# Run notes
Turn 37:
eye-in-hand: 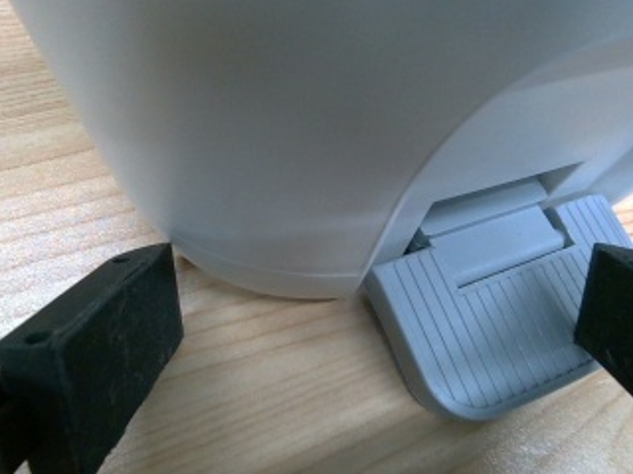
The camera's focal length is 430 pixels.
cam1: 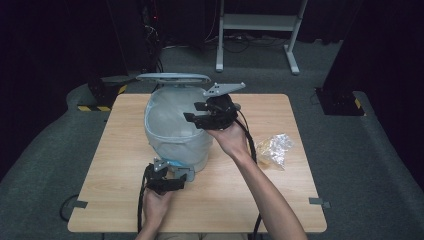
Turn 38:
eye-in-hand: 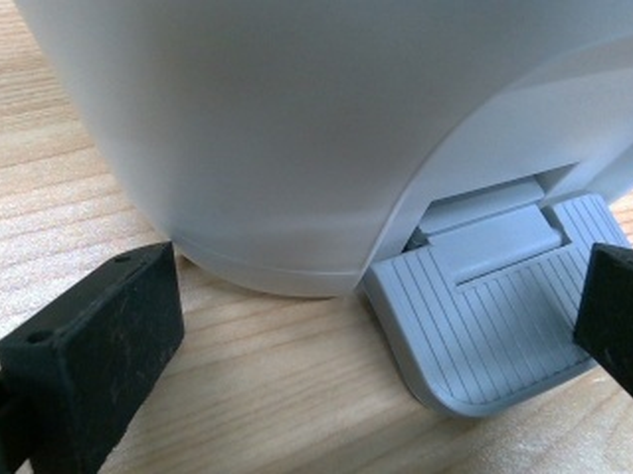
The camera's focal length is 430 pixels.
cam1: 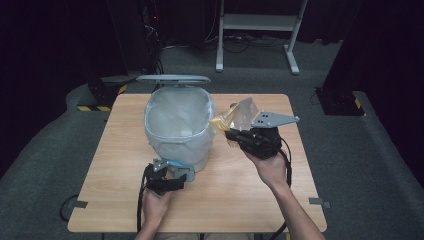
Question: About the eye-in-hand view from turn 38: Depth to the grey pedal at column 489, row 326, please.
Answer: 9.7 cm

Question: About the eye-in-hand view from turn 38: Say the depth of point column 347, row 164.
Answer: 6.1 cm

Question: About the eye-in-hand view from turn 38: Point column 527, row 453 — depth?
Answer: 9.6 cm

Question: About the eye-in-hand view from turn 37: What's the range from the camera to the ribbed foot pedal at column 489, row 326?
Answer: 9.6 cm

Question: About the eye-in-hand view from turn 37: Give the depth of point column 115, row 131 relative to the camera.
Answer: 6.8 cm

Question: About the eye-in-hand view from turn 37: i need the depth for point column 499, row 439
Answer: 9.6 cm

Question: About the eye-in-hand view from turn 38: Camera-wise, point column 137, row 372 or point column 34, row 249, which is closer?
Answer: point column 137, row 372

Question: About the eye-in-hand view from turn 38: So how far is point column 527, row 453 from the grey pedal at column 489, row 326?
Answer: 3.0 cm

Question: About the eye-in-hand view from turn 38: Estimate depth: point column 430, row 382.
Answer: 9.1 cm

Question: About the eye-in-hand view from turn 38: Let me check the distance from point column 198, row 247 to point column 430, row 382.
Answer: 5.6 cm

